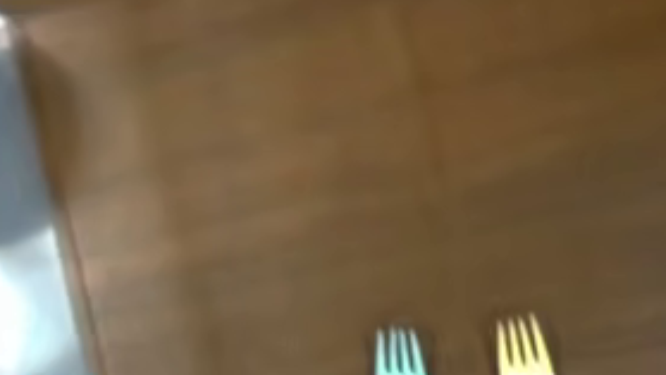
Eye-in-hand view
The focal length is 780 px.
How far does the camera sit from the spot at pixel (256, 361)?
41.0 centimetres.
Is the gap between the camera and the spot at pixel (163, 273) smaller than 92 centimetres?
Yes.
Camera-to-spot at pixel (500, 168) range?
38.9 centimetres.
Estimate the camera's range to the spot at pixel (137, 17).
42.2 centimetres.
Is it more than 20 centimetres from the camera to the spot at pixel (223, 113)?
Yes.
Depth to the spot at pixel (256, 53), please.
41.1 centimetres.
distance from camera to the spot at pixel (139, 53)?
42.2 centimetres.
